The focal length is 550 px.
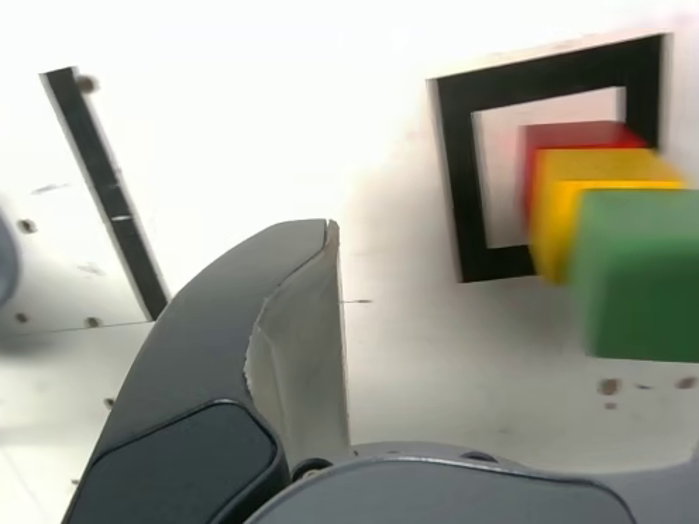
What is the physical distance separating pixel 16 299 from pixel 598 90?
352 millimetres

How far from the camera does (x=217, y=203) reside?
0.295m

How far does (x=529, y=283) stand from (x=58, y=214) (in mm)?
265

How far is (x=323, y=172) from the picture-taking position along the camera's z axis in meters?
0.279

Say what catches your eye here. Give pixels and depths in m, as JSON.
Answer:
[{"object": "green cube", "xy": [670, 278], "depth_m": 0.133}]

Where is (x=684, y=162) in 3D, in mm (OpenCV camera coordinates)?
(152, -45, 254)

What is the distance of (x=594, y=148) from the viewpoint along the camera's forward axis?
0.215m

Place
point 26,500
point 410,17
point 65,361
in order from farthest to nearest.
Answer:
point 26,500, point 65,361, point 410,17

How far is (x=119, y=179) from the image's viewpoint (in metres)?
0.296

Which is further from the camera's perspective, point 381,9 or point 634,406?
point 634,406

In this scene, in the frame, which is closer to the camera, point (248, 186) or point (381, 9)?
point (381, 9)

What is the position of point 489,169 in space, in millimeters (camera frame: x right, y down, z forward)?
(67, -44, 267)

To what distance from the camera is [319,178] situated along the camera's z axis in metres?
0.281

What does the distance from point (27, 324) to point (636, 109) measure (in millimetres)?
371

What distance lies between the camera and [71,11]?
0.260 metres

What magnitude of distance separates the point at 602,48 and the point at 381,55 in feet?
0.308

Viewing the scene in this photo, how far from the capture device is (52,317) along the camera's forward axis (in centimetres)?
34.6

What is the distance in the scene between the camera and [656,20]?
0.230m
